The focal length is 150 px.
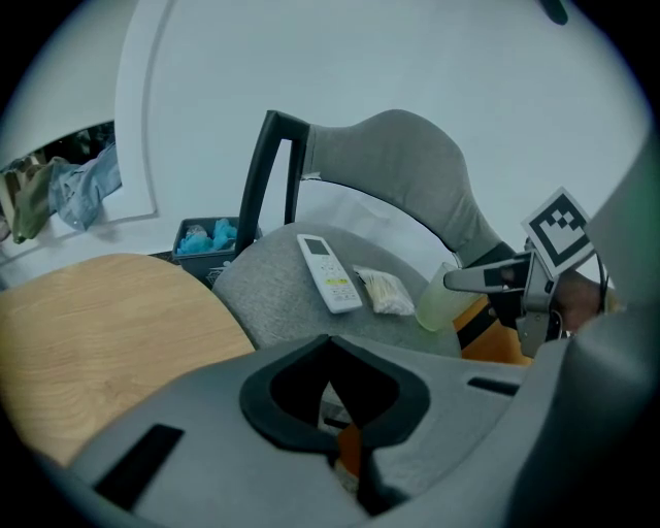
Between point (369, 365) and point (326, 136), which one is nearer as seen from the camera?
point (369, 365)

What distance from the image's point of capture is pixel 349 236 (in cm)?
37.3

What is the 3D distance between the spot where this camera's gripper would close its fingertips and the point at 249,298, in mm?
115

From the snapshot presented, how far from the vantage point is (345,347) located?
88mm

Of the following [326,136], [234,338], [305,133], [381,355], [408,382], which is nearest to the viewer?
[408,382]

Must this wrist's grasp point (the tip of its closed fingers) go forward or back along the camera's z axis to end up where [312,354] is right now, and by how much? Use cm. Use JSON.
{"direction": "back", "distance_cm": 2.5}

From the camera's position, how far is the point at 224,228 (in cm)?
44.2

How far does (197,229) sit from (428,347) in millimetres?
651

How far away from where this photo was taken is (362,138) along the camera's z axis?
318mm

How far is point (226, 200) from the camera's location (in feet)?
1.654

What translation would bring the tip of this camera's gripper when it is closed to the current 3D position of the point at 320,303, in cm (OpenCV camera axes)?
(-2.1, -0.1, 8.2)

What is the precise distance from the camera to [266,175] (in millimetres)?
204

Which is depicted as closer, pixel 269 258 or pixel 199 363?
pixel 199 363

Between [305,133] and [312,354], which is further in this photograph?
[305,133]

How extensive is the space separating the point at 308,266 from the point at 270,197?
0.515m

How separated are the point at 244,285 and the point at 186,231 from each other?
432 mm

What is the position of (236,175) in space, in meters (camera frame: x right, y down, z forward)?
(-0.334, -0.305, 0.465)

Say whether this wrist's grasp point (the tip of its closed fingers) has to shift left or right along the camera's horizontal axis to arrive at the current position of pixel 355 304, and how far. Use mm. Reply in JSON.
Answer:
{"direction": "right", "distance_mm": 22}

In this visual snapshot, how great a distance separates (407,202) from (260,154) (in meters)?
0.396

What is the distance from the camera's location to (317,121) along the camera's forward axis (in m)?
0.464

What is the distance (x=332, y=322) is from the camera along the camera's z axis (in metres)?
0.179

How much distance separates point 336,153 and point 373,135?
118 mm

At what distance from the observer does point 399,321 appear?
21.8cm

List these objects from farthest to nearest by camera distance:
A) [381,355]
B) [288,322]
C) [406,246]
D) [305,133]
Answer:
[406,246]
[305,133]
[288,322]
[381,355]

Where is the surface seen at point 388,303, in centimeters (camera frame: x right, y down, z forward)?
(8.0, 5.9, 20.7)

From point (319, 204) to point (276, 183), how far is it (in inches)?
10.53

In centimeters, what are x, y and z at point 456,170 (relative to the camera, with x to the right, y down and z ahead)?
(34.2, -24.9, 32.3)
